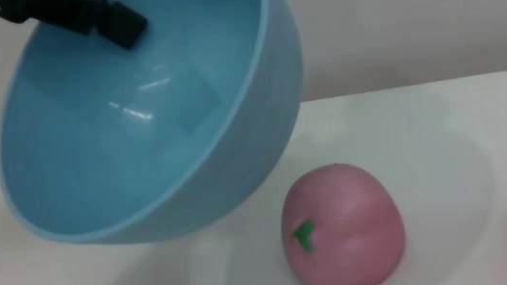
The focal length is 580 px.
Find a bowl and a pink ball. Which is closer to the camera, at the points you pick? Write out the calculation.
Bowl: at (158, 82), depth ≈ 33.2 cm
Pink ball: at (342, 229), depth ≈ 26.5 cm
Depths: 26.5 < 33.2
Closer to the camera: pink ball
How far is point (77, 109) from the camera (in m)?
0.323
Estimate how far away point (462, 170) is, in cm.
31.7
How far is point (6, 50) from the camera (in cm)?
66.1
